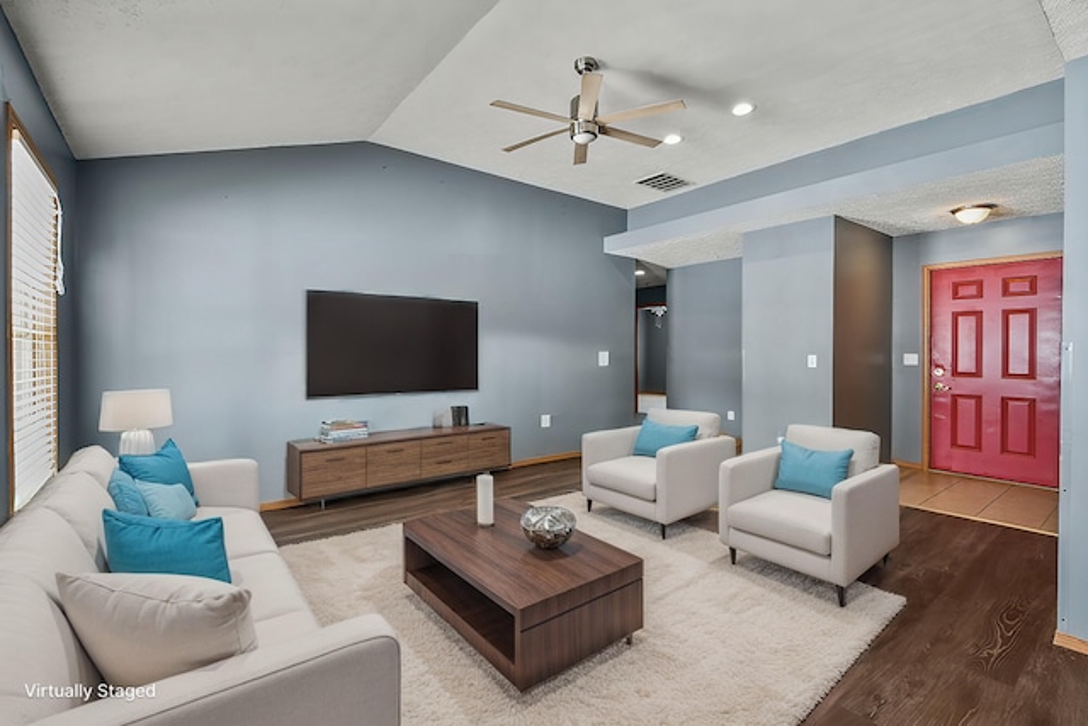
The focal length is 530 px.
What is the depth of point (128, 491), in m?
1.97
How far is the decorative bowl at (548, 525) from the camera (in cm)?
234.4
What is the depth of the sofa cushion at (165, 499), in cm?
219.8
